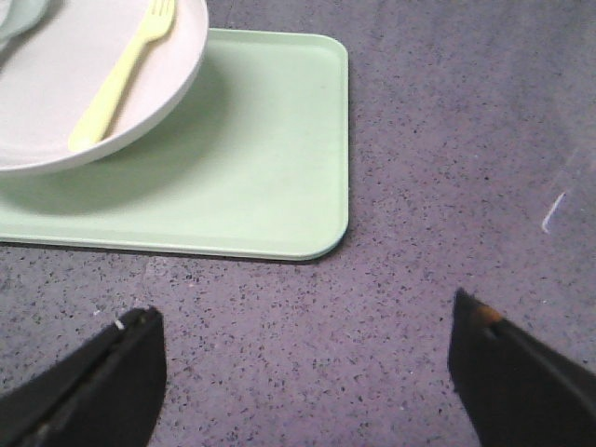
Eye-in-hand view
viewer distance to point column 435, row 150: 37.2 centimetres
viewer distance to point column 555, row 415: 7.2 centimetres
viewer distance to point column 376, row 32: 48.9 centimetres
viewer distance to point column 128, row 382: 9.6 centimetres
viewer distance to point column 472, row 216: 32.8 centimetres
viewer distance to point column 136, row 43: 36.7 centimetres
